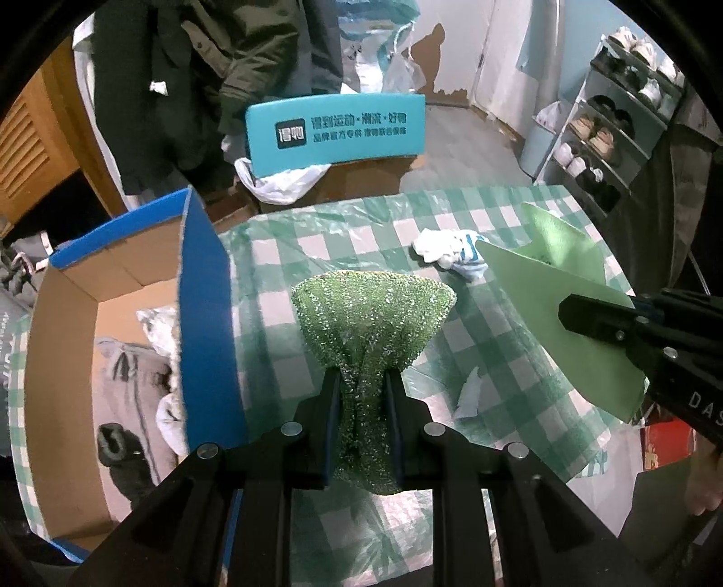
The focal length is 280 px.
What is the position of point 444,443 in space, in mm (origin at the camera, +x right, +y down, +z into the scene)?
(24, 40, 70)

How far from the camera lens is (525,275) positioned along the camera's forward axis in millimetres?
144

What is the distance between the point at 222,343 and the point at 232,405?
51 millimetres

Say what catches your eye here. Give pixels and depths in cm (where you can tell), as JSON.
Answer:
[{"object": "plastic bag", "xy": [279, 181], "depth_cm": 44.1}, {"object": "open blue cardboard box", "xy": [205, 289], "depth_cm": 19.1}, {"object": "sparkly green scouring cloth", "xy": [373, 312], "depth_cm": 12.2}, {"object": "shoe rack", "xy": [623, 131]}, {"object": "teal box", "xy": [336, 129], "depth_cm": 42.0}]

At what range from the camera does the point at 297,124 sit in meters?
0.391

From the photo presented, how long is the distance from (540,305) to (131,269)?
37.7 cm

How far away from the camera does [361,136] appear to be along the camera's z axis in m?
0.445

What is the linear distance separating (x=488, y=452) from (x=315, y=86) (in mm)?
563

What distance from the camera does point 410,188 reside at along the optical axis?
0.928 metres

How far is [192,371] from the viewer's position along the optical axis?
13.8cm

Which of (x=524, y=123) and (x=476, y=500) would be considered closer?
(x=476, y=500)

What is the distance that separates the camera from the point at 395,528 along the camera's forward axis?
0.574 feet

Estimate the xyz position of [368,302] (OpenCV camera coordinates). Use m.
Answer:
(0.004, -0.001, 0.123)

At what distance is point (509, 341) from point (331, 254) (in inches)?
8.84

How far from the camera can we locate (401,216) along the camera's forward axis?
331 mm

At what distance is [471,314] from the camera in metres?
0.294

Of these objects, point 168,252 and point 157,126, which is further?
point 157,126

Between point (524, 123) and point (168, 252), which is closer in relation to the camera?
point (168, 252)
